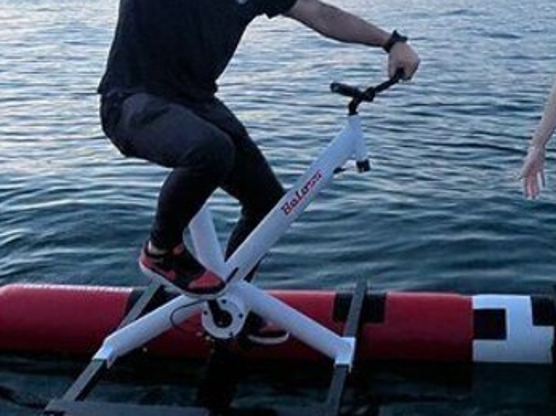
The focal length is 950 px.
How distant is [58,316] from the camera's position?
6.69 meters

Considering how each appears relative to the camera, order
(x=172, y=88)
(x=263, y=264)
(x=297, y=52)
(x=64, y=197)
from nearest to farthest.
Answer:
(x=172, y=88), (x=263, y=264), (x=64, y=197), (x=297, y=52)

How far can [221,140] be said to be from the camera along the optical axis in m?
4.73

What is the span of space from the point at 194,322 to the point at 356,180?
16.9 ft

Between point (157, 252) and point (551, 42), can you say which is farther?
point (551, 42)

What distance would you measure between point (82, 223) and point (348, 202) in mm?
2746

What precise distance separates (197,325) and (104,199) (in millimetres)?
4265

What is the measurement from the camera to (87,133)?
13674 mm

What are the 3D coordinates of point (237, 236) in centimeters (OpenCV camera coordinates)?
(-23, 16, 573)

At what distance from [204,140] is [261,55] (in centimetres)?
1701

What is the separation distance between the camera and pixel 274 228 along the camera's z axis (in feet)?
17.4

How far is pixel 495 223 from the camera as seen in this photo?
9.59 m

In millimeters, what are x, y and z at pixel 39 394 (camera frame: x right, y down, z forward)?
(-1480, 1166, 6339)

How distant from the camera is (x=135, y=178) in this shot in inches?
444

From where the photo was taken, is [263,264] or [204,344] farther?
[263,264]

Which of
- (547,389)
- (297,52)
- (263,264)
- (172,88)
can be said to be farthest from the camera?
(297,52)

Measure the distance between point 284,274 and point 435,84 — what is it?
33.6ft

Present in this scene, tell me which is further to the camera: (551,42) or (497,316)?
(551,42)

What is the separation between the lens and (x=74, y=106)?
1572cm

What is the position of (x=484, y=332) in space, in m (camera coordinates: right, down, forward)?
(1.36, 0.82, 6.24)

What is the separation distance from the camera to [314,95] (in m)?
16.9

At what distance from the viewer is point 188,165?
15.4 feet

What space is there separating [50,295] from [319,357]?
1.88m
